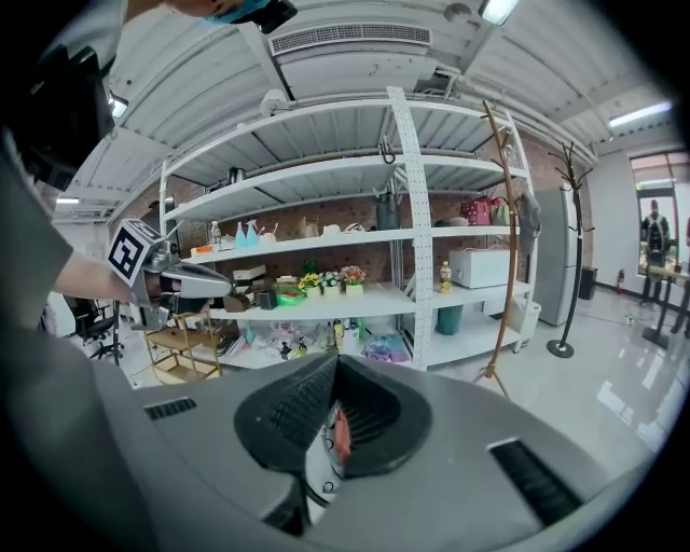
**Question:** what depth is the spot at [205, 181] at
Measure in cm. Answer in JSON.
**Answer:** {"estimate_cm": 129}

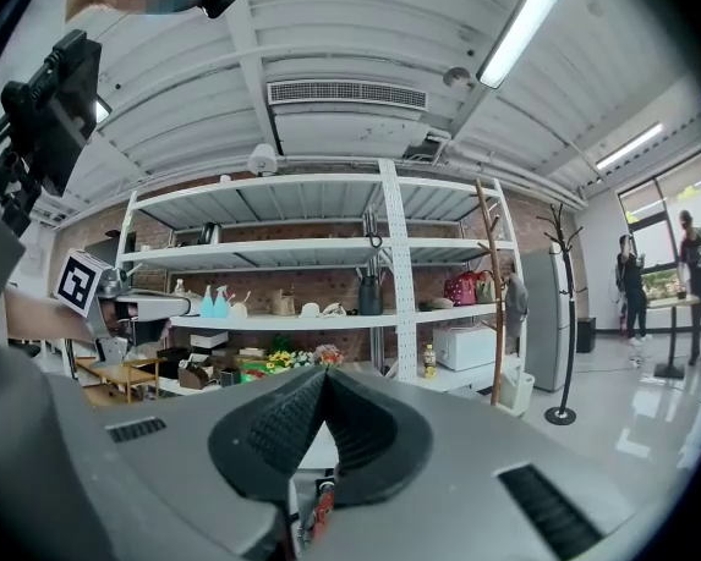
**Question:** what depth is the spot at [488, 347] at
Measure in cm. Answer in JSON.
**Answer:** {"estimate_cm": 109}

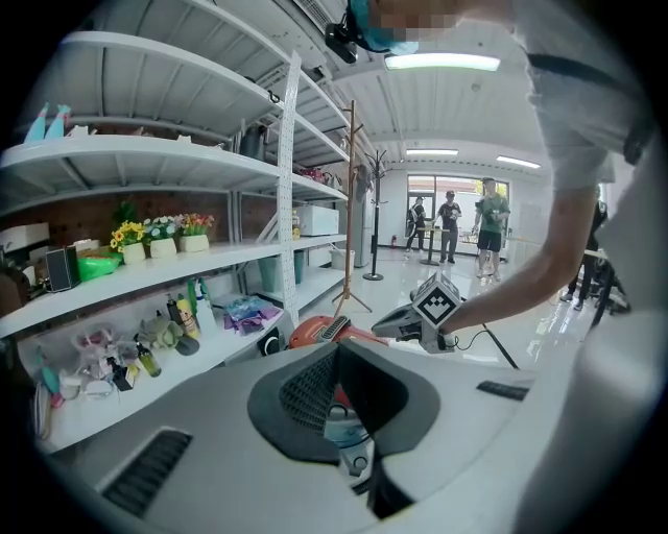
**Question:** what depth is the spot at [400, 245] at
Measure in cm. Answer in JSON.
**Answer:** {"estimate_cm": 488}

